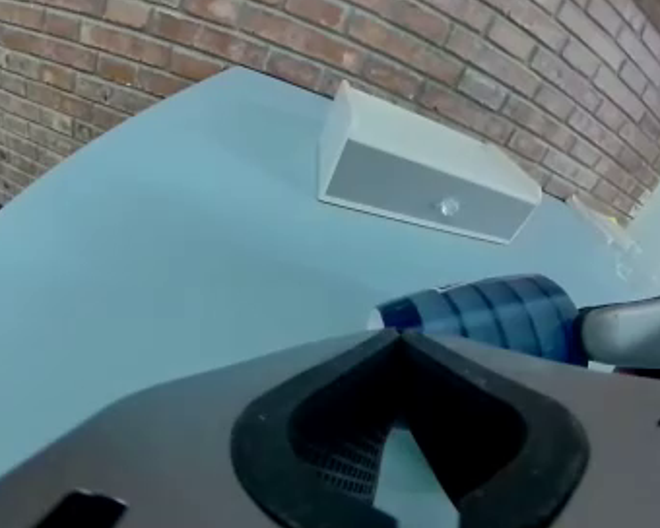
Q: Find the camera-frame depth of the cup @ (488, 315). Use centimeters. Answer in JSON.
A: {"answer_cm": 12.4}
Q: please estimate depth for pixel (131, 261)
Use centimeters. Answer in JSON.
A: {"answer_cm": 16.1}
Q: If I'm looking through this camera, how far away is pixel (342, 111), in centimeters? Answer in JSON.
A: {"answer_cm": 25.2}
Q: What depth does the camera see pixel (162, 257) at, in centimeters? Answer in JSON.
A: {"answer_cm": 17.0}
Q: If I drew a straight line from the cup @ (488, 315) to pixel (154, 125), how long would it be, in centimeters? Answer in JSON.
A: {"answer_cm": 31.6}
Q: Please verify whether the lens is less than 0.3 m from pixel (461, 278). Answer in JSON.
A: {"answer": true}
